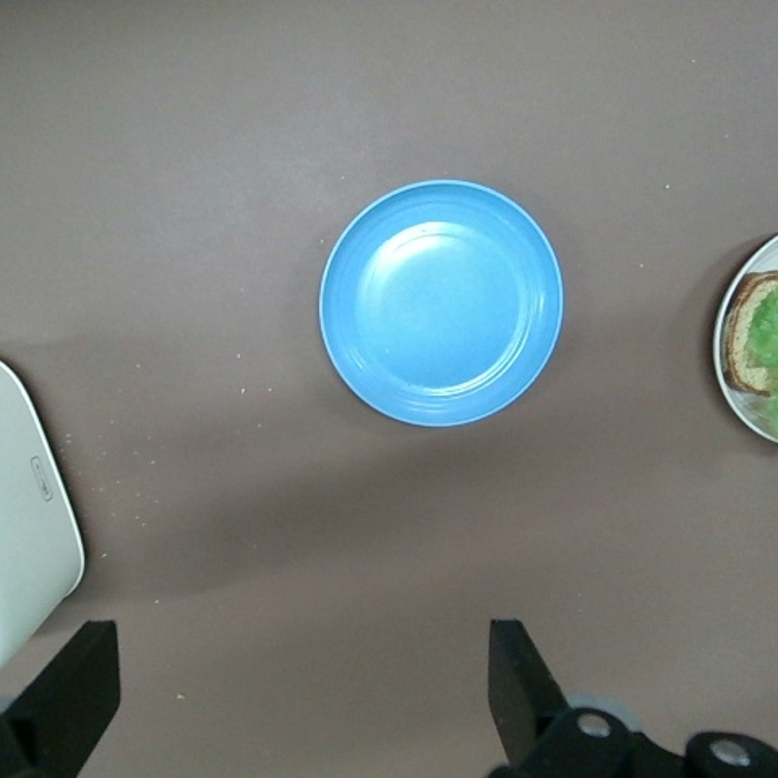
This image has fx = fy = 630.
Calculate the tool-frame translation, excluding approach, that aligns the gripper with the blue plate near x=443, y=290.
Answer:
right: 90 millimeters and up: 117 millimeters
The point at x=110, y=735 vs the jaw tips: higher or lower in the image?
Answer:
lower
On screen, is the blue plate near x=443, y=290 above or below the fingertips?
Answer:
above
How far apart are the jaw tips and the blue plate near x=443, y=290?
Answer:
approx. 397 millimeters
